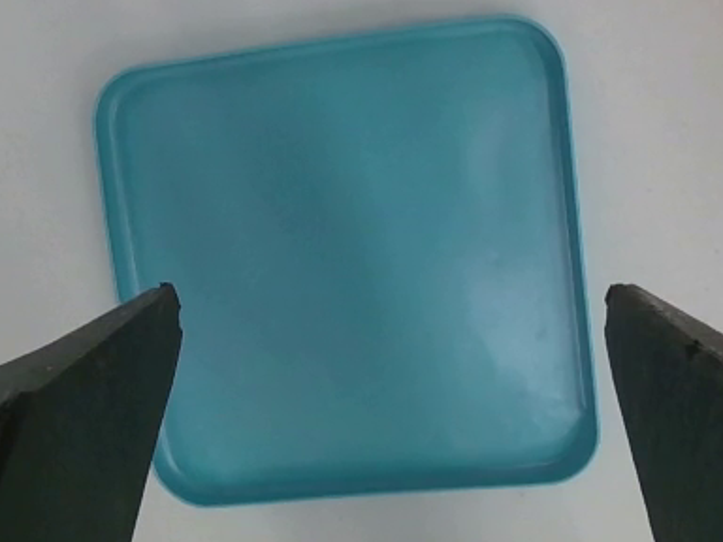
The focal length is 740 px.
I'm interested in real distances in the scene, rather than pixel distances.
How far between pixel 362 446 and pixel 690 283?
15.0 cm

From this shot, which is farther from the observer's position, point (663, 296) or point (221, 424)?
point (221, 424)

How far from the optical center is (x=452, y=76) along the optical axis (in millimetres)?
277

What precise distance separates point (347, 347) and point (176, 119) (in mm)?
116

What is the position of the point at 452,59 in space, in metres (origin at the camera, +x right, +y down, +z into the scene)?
(0.035, -0.081, 0.276)

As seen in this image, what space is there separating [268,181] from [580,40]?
134 millimetres

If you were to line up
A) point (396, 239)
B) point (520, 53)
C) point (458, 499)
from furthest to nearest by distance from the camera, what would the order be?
point (458, 499) → point (396, 239) → point (520, 53)

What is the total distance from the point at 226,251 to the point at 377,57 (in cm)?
10.0

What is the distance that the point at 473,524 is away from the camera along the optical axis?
321 mm

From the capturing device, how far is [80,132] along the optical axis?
0.304 m

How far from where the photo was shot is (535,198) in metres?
0.284

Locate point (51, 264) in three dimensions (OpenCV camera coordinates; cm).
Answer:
(-13.1, -0.3, 31.9)

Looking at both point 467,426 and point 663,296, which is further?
point 467,426

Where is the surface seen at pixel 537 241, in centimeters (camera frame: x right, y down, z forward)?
(7.0, -1.2, 28.8)

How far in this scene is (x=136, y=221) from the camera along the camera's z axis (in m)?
0.309

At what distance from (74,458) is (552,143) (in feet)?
0.719

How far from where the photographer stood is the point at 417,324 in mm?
302

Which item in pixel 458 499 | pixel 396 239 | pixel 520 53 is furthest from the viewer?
pixel 458 499

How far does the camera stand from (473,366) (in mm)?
303

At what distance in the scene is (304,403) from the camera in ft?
1.040

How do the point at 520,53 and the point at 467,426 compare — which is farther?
the point at 467,426

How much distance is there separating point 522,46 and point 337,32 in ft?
0.234

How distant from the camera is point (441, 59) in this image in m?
0.276
